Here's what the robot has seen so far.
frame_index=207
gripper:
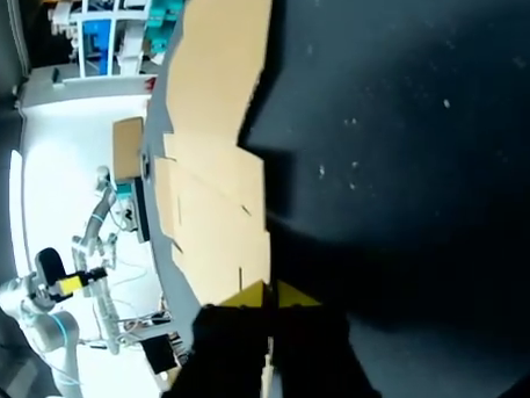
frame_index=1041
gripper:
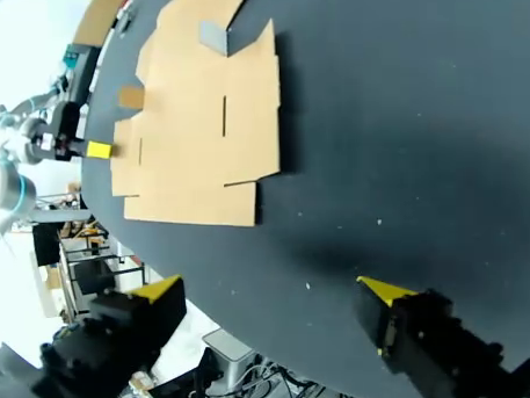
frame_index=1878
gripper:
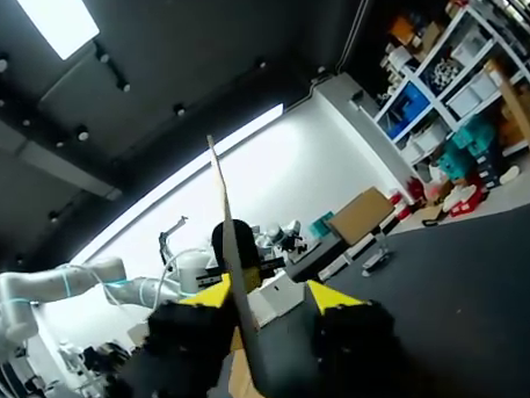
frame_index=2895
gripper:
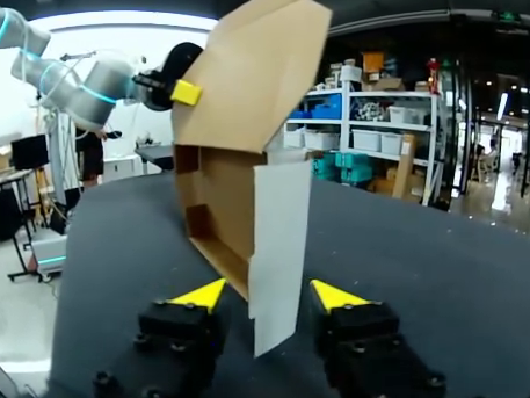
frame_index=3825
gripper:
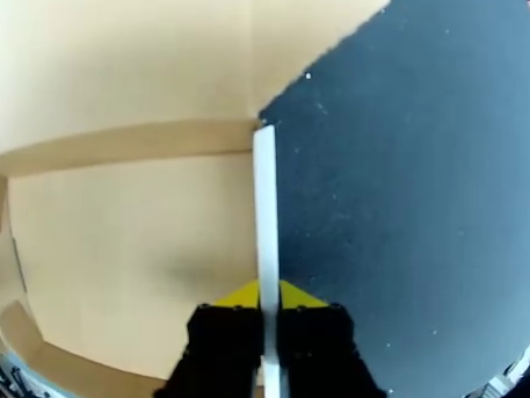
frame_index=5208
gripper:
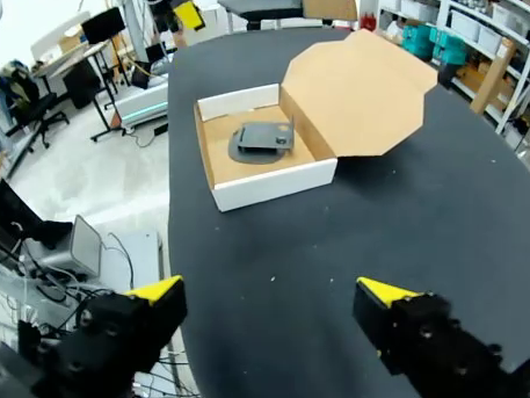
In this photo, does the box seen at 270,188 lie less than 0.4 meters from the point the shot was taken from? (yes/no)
yes
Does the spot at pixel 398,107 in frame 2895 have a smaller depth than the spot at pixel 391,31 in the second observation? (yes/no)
no
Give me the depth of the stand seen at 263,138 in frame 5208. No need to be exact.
0.3 meters
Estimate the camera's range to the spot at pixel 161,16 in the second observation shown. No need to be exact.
0.3 meters
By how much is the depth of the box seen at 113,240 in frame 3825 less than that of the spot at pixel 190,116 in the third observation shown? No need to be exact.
3.4 meters
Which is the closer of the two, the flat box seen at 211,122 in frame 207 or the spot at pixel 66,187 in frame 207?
the flat box seen at 211,122 in frame 207
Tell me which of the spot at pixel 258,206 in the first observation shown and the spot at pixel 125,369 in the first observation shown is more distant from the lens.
the spot at pixel 125,369 in the first observation shown
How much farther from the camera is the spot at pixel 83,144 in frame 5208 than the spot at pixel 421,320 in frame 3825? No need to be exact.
1.6 meters
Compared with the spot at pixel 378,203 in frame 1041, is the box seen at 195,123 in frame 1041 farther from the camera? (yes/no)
yes
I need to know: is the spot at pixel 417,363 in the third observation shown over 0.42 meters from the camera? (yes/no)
no
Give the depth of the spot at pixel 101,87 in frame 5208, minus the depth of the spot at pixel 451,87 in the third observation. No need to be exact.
0.5 meters
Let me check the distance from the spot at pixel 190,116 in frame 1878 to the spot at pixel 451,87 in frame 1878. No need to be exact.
3.5 meters
